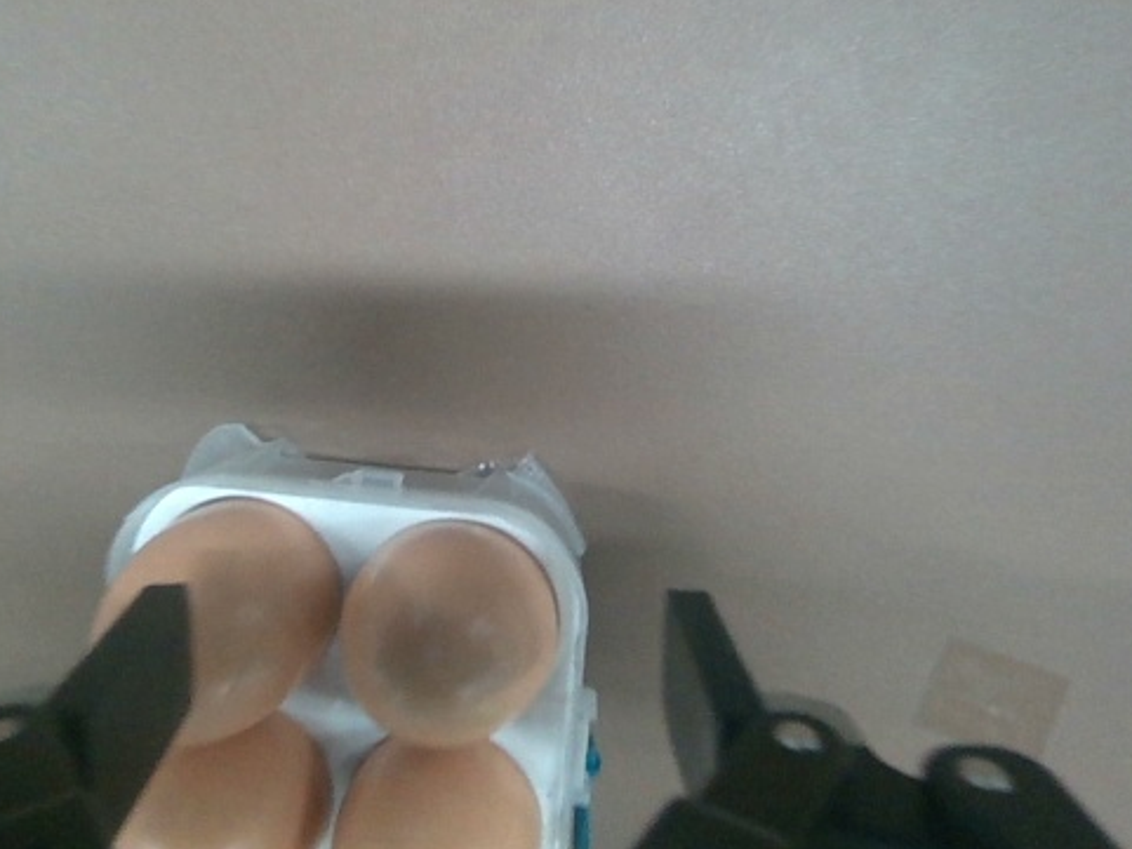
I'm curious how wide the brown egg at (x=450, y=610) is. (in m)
Around 0.04 m
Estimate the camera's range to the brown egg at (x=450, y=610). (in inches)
Around 7 in
